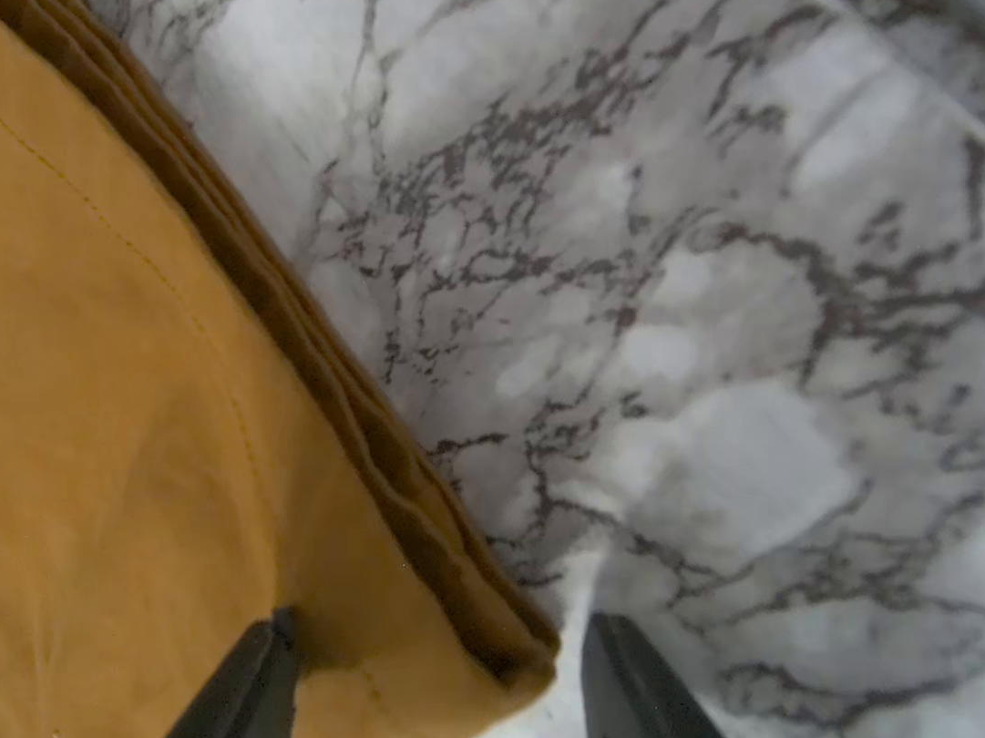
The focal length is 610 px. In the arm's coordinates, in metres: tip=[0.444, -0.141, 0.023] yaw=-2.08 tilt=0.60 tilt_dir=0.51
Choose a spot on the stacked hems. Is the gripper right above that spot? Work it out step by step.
Stacked hems: at (489, 623)
Spot straight below the gripper: (488, 618)
Offset right in the picture ≈ 0.005 m
Offset up in the picture ≈ 0.007 m
Picture right, in the arm's axes = (cos(yaw), sin(yaw)) = (cos(-2.08), sin(-2.08)) = (-0.487, -0.873)
Picture up, in the arm's axes = (-sin(yaw), cos(yaw)) = (0.873, -0.487)
Move = offset right × picture right + offset up × picture up = 0.005 × (-0.487, -0.873) + 0.007 × (0.873, -0.487) = (0.004, -0.008) m
New position = tip + move = (0.444, -0.141) + (0.004, -0.008) = (0.448, -0.149) m
Distance to move = √(0.004² + (-0.008)²) = 0.009 m
Lined up (within 0.02 m)? 0.009 < 0.02, so yes
